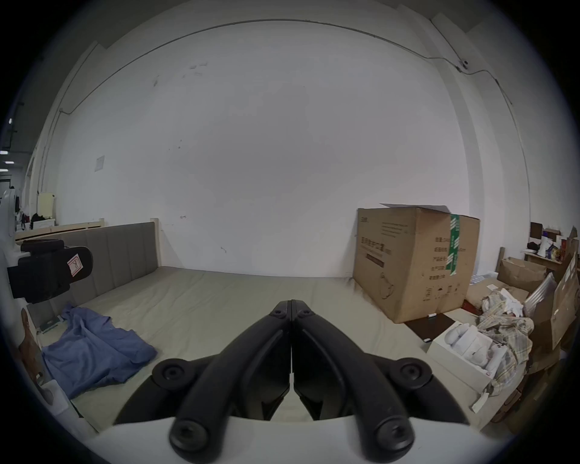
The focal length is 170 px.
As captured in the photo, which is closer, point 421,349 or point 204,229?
point 421,349

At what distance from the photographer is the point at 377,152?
3.548ft

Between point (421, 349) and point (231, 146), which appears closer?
point (421, 349)

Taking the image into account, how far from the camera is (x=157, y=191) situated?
42.56 inches

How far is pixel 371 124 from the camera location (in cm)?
105.3

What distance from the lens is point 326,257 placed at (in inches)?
45.84

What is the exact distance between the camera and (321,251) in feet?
3.80

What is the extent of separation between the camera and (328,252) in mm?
1161

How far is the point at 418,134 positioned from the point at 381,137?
444 millimetres

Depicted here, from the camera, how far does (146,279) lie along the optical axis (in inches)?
32.74

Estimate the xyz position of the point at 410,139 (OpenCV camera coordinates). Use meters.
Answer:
(1.012, -0.778, 1.064)

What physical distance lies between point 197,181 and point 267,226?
1.997 ft

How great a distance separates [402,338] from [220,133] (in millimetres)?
1563

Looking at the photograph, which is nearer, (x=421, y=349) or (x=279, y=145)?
(x=421, y=349)

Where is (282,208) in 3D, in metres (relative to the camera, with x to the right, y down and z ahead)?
(-0.048, -0.159, 1.121)

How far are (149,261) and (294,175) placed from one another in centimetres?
122.8

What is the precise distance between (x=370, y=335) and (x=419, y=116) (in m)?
1.77

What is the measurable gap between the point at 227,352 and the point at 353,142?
1.33m

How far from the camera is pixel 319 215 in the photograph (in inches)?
44.56

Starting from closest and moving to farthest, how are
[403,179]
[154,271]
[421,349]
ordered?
[421,349] → [154,271] → [403,179]

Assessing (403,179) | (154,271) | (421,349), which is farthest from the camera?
(403,179)

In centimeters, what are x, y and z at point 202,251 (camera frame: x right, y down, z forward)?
(-63.8, 13.9, 114.1)

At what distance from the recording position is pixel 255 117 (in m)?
1.04
